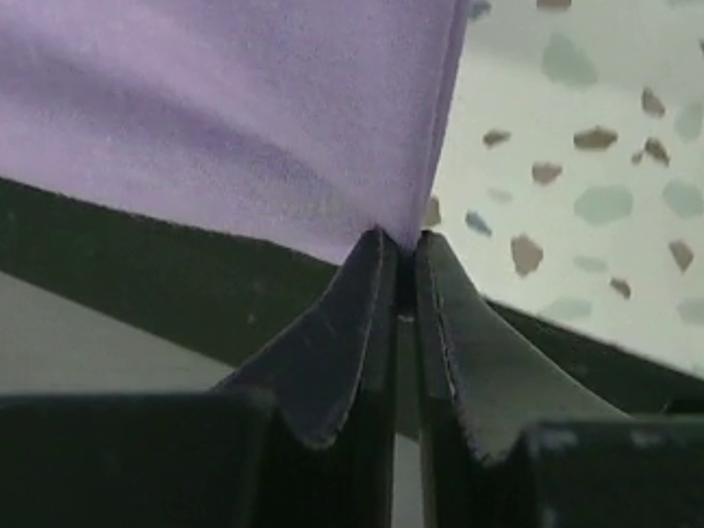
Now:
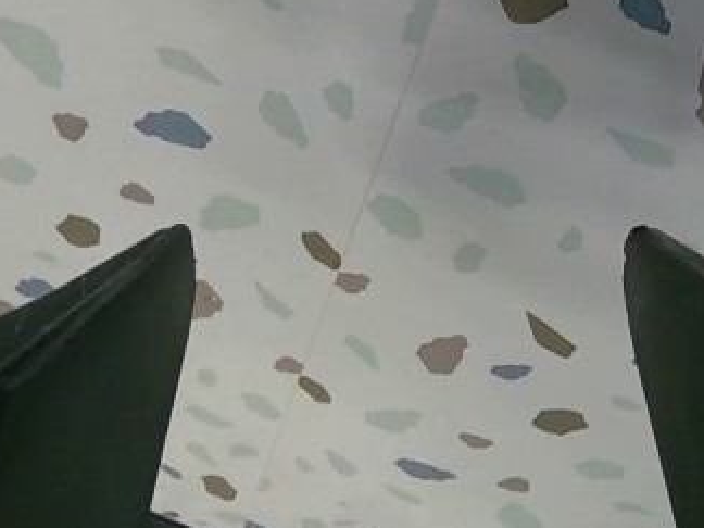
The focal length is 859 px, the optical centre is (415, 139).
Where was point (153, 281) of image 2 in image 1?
on the gripper
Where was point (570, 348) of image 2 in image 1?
out of view
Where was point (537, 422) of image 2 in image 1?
out of view
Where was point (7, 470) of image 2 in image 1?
on the gripper
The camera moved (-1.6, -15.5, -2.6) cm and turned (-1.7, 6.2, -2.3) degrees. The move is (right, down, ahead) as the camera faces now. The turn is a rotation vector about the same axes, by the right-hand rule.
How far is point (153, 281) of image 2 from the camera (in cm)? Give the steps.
In image 1: it moves with the camera, so can't triangulate
Estimated depth ~ 12.4 cm
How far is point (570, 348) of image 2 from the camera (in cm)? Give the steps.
In image 1: out of view, so can't triangulate
Estimated depth ~ 21.8 cm
